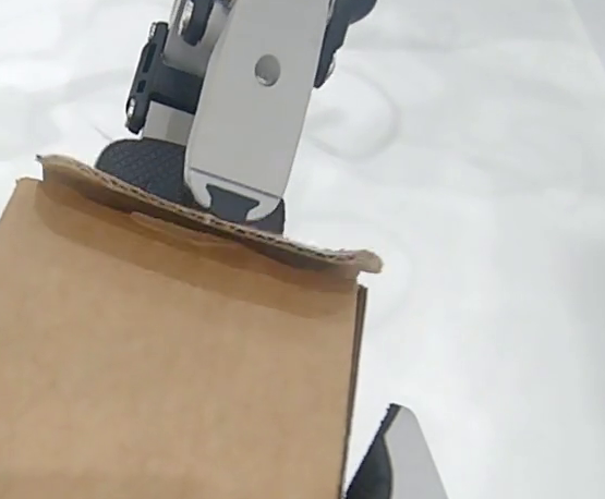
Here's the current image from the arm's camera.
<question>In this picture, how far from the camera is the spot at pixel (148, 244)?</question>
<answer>11.5 centimetres</answer>
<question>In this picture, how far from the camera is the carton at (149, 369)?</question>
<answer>9.6 centimetres</answer>
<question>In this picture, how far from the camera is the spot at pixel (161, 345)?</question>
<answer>10.0 centimetres</answer>
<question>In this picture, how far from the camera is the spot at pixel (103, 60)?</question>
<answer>27.2 centimetres</answer>
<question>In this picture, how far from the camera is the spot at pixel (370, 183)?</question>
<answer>28.6 centimetres</answer>
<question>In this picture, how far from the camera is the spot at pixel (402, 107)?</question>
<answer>33.2 centimetres</answer>
